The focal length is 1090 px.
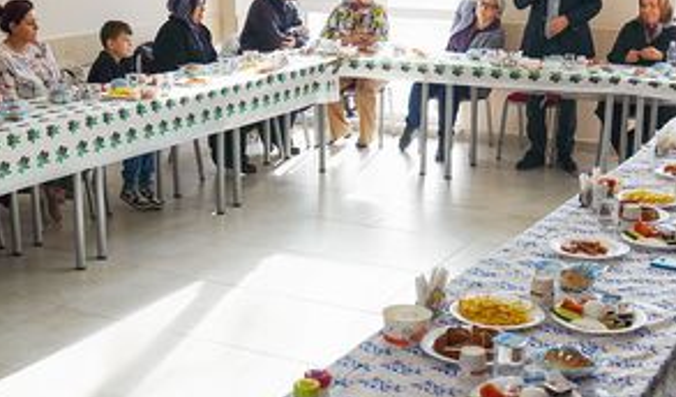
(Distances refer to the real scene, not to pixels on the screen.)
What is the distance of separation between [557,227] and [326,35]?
4.61 metres

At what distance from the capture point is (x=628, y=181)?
4058 millimetres

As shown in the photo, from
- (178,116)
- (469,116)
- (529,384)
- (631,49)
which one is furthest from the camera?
(469,116)

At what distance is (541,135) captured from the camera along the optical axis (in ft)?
25.0

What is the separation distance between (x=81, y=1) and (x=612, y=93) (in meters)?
3.57

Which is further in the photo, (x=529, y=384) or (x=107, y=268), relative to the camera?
(x=107, y=268)

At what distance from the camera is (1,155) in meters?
4.59

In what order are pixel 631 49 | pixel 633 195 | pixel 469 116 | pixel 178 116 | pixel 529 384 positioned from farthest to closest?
pixel 469 116 > pixel 631 49 > pixel 178 116 > pixel 633 195 > pixel 529 384

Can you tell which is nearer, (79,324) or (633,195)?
(633,195)

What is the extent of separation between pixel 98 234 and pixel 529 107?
3480 millimetres

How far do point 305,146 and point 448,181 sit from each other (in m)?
1.48

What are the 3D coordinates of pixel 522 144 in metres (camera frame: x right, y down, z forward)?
(1.40, -0.41, 8.26)

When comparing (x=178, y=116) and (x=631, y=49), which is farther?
(x=631, y=49)

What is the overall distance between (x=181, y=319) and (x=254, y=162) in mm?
2977

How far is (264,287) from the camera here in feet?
16.7

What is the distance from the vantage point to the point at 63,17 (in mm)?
7244

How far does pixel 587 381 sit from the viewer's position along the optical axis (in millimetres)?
2369

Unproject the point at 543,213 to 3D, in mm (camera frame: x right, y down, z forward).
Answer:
(1196, 87, 6355)

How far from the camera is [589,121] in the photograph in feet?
27.0

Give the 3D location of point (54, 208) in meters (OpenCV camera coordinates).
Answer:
(-1.58, 0.06, 6.03)

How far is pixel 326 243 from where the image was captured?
577 centimetres

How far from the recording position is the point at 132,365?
417cm

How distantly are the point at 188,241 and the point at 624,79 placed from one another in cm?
275
